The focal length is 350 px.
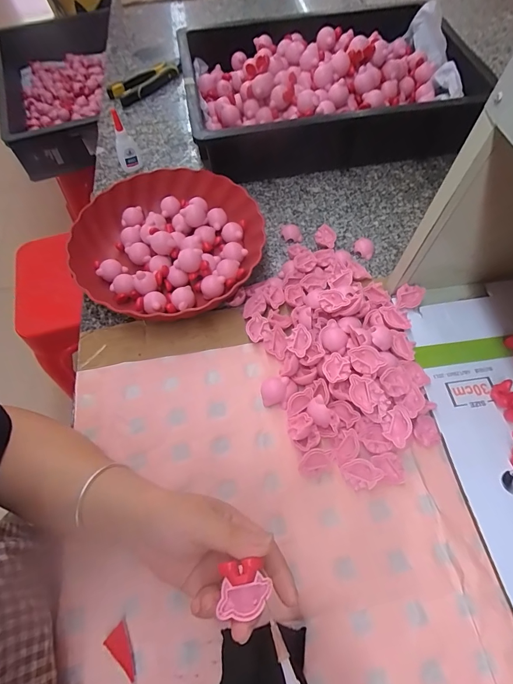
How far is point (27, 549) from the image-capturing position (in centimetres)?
28.2

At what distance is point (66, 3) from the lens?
1.10m

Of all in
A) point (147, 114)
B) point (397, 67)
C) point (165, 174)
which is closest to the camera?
point (165, 174)

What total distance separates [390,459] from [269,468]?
0.389ft

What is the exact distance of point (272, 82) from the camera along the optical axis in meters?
0.52

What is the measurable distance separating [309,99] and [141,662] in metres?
0.65

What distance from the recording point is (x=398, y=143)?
532mm

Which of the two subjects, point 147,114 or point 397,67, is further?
point 147,114

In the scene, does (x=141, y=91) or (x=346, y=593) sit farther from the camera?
(x=141, y=91)

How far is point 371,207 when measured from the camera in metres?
0.52

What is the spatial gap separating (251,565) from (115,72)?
0.89 m

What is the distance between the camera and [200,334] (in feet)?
1.38

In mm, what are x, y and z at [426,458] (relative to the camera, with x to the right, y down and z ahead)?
(169, 116, 348)

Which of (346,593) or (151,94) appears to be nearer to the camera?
(346,593)

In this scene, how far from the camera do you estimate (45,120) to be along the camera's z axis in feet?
3.00

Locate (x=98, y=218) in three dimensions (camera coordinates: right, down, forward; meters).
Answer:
(-0.208, -0.161, 0.458)

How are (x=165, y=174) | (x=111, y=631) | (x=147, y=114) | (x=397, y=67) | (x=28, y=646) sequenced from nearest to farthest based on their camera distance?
(x=28, y=646), (x=111, y=631), (x=165, y=174), (x=397, y=67), (x=147, y=114)

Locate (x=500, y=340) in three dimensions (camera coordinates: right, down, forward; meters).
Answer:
(0.274, -0.001, 0.396)

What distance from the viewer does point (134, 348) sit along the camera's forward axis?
0.41 meters

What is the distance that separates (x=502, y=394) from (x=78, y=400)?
0.45 m

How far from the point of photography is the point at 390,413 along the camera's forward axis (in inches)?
13.42

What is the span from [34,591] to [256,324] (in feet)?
1.02

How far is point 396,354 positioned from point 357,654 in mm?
264
